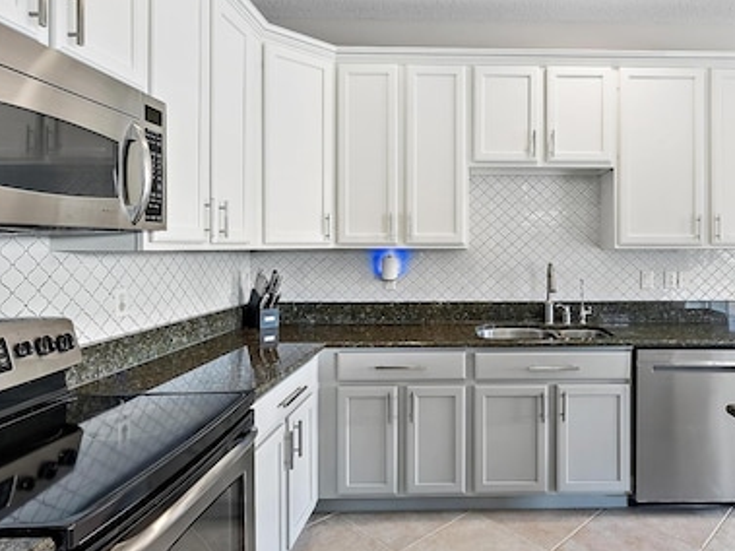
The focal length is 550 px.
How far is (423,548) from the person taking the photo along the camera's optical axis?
2.49 m

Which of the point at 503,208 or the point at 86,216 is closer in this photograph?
the point at 86,216

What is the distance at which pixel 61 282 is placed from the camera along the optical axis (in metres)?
1.98

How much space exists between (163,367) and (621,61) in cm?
268

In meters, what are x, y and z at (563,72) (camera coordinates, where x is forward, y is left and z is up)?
(2.82, -1.08, 1.12)

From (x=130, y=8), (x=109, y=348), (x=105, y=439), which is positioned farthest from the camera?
(x=109, y=348)

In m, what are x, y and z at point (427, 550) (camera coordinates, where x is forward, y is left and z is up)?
(2.47, -0.29, -1.22)

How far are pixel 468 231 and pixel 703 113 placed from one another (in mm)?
1461

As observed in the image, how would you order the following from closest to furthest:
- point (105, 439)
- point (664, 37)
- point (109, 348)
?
point (105, 439), point (109, 348), point (664, 37)

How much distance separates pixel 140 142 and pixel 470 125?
1.81 metres

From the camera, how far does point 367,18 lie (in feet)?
10.8

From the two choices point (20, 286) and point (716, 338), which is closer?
point (20, 286)

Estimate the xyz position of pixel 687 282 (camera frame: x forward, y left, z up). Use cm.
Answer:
(304, -195, -4)

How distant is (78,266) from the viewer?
205 centimetres

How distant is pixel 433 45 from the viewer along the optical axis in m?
3.26

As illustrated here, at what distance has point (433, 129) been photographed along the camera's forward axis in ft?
9.67

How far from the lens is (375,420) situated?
2761 millimetres

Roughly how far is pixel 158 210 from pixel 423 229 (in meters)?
1.51

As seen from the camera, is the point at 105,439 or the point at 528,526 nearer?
the point at 105,439

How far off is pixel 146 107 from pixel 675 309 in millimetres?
2899

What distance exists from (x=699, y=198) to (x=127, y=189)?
271 centimetres

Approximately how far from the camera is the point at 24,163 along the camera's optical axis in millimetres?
1252

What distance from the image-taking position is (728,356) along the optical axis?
2.44 meters
